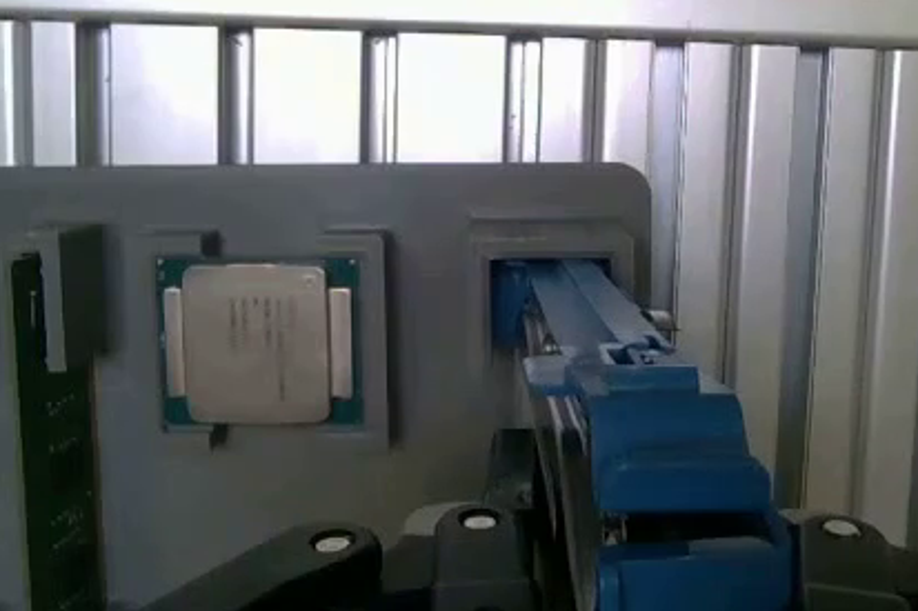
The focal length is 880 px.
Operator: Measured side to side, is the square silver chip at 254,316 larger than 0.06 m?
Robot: no
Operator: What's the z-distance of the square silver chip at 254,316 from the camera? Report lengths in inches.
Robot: 8.8
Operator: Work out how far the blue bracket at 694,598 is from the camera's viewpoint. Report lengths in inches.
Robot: 3.9
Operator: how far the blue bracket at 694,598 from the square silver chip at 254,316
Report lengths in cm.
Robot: 15.2
